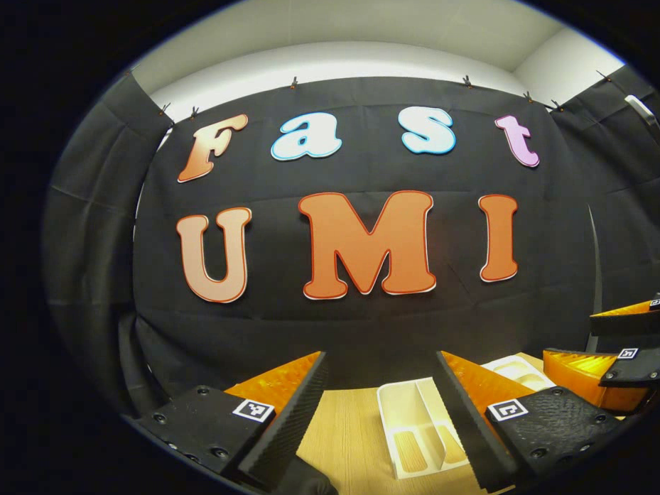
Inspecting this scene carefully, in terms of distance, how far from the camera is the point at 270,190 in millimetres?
641

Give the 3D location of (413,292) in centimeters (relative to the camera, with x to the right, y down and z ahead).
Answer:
(23.0, 14.5, 58.8)

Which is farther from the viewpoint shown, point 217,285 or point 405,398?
point 217,285

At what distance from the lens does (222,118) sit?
709 mm

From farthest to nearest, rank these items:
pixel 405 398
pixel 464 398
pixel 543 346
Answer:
pixel 543 346 > pixel 405 398 > pixel 464 398

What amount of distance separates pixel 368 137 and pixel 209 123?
0.672 m

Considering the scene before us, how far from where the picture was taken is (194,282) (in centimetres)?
67.9

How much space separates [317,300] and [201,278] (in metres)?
0.411

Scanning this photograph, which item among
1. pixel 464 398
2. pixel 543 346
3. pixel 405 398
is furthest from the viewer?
pixel 543 346

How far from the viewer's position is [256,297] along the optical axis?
63.8 cm

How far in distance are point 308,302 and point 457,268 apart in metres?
0.439

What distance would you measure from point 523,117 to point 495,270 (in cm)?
78.4

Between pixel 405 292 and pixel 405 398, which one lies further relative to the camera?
pixel 405 292

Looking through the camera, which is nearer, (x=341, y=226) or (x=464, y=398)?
(x=464, y=398)

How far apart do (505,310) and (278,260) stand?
0.744 m

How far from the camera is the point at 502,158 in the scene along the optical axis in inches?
21.95

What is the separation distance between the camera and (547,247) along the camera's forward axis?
1.780ft

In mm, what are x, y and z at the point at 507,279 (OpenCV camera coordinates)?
(561, 117, 557)

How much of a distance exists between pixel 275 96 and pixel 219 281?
77.0 centimetres

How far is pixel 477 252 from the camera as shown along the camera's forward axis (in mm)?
567

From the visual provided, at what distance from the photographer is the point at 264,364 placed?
2.130 ft

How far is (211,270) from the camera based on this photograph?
2.199 ft

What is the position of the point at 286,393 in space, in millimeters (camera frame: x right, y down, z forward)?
(-25, 76, 85)
